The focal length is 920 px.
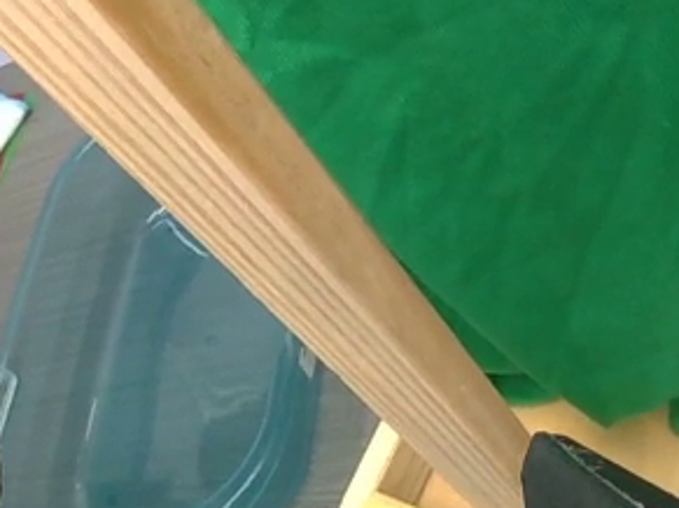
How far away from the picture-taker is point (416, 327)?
24.3 centimetres

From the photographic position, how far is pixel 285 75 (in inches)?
11.27

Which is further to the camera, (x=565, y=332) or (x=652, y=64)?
(x=565, y=332)

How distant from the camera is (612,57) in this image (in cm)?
25.7

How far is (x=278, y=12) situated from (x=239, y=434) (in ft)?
1.27

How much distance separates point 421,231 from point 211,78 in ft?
0.55

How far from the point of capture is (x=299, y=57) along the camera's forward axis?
0.923ft

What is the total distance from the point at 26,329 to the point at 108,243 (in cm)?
11.2

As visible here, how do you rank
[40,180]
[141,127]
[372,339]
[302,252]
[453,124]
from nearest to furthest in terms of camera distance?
[141,127], [302,252], [372,339], [453,124], [40,180]

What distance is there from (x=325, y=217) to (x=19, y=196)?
75.7 cm

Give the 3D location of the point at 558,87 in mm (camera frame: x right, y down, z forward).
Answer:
(62, -47, 270)

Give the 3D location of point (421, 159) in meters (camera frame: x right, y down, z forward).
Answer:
(0.026, -0.031, 0.308)

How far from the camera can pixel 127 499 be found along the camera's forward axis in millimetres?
617

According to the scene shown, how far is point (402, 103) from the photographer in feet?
0.96

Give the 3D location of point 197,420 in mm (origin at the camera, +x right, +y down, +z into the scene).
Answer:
(-100, 117, 628)

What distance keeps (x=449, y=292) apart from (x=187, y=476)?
1.030ft

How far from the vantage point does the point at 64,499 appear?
0.63 meters

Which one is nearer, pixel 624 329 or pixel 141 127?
pixel 141 127

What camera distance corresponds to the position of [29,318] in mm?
659

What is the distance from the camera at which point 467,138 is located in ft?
0.98

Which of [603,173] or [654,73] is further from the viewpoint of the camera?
[603,173]

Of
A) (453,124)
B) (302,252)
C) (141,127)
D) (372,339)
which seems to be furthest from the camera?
(453,124)

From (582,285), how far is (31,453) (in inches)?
17.31
